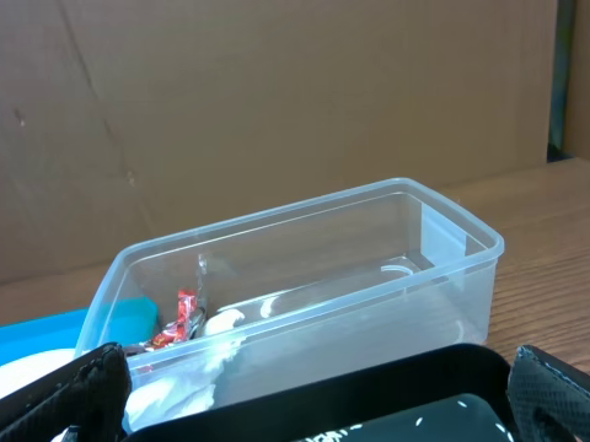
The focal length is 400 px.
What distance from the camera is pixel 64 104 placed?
0.532 metres

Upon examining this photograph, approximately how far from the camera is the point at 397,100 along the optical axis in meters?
0.581

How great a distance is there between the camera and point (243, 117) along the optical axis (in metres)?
0.566

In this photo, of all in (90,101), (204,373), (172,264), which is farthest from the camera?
(90,101)

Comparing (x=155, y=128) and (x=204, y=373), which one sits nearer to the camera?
(x=204, y=373)

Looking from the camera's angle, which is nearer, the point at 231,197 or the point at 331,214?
the point at 331,214

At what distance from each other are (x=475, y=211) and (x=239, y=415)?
16.73 inches

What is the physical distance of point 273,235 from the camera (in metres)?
0.437

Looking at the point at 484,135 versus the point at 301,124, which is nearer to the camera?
the point at 301,124

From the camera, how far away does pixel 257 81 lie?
0.548 meters

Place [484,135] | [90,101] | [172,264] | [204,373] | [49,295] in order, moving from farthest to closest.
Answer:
1. [484,135]
2. [49,295]
3. [90,101]
4. [172,264]
5. [204,373]

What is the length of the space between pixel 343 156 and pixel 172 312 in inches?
13.00

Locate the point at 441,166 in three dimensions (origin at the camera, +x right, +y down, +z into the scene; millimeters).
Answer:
(238, -89, 632)

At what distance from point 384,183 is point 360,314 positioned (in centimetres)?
20.2

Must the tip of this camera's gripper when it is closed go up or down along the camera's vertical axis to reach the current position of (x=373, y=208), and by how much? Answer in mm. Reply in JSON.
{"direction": "up", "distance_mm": 49}

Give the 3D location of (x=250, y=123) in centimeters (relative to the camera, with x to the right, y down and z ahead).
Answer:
(-6.3, -13.9, 57.0)

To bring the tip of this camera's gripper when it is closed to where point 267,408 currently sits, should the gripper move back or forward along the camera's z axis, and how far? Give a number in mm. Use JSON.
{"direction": "forward", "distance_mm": 179}

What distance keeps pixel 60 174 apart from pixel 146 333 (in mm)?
315

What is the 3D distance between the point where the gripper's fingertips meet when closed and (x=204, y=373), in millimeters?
202

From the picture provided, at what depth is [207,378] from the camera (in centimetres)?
27.6

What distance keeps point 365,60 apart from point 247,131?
0.194 metres

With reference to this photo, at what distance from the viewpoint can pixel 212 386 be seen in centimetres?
27.9

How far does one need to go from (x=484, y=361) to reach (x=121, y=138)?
514 millimetres

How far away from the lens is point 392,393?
0.917 ft

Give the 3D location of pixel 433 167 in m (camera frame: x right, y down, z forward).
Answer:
(0.224, -0.086, 0.632)

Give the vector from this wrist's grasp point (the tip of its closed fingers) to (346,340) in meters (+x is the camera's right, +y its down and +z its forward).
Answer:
(0.032, 0.051, 0.189)

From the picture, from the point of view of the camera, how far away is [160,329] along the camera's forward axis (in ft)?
1.422
